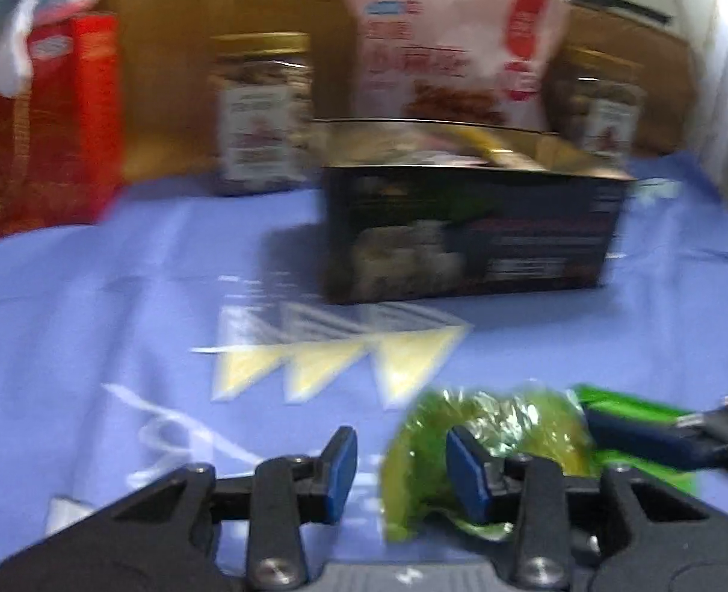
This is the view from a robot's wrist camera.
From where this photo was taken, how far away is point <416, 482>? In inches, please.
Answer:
5.7 inches
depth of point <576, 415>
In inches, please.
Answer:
6.2 inches
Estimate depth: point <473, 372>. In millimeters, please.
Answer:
221 millimeters
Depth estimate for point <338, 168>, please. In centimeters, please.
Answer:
22.0 centimeters
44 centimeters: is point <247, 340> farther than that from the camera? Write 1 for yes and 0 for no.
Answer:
0
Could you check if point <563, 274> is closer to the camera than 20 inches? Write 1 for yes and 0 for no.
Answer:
1
